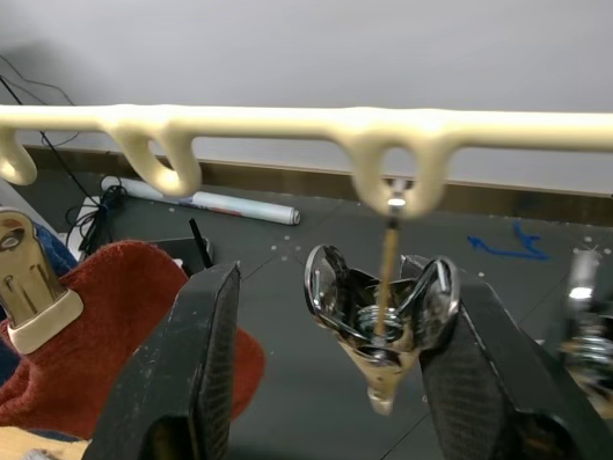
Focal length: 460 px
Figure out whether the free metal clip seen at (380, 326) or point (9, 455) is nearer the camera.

The free metal clip seen at (380, 326).

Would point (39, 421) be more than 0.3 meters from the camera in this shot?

No.

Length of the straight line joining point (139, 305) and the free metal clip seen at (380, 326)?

0.095 meters.

